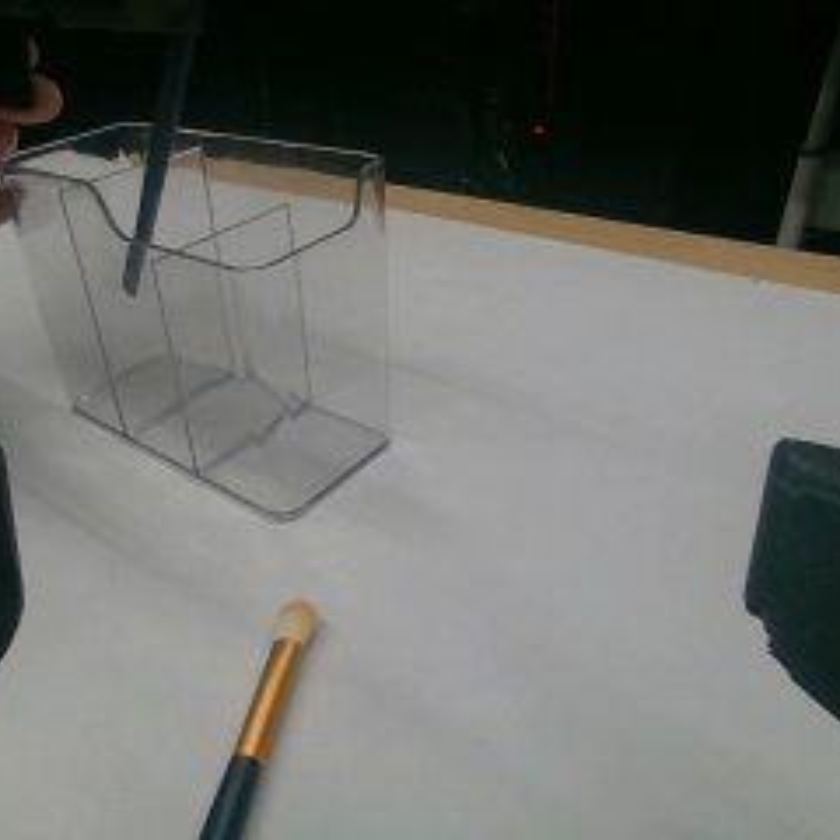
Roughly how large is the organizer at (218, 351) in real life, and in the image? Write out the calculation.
Physical size ≈ 12.4 cm
Edges: (190, 129), (198, 476)
Size in pixels = √((198 - 190)² + (476 - 129)²) = 347 px
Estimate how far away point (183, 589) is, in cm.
22.4
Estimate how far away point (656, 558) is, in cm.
22.0
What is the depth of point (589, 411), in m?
0.286
